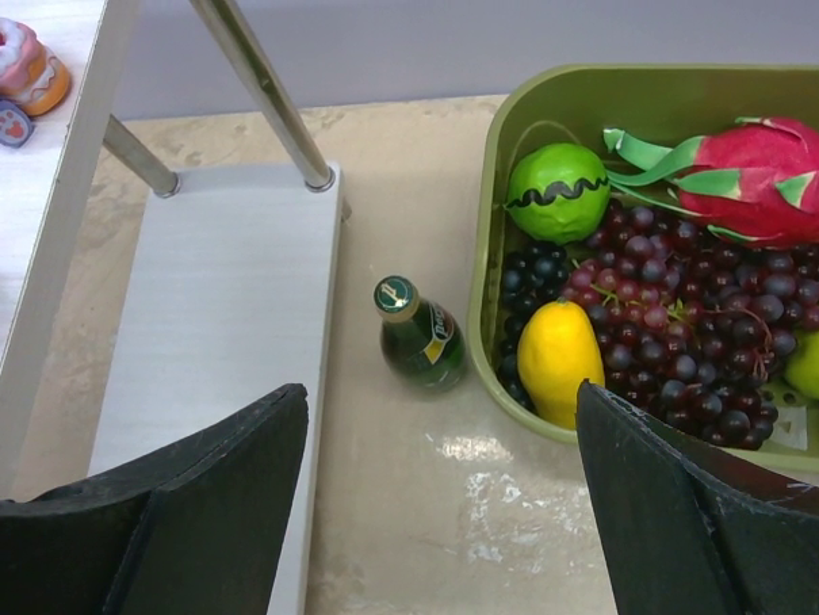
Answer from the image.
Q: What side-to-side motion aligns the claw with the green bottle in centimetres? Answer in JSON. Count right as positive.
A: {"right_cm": -1.4}
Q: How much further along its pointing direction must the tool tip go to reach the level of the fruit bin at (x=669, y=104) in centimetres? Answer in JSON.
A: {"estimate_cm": 31.9}
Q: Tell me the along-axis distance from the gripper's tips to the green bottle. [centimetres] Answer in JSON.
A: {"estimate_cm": 15.6}
